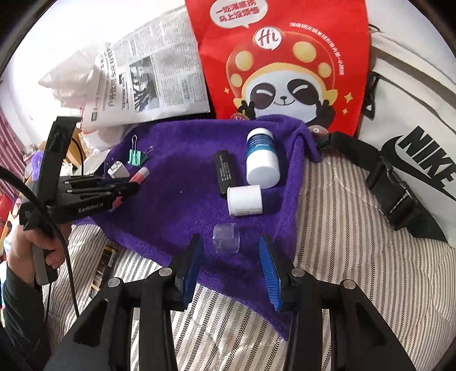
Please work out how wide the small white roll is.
3.1 cm
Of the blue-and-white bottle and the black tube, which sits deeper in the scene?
the black tube
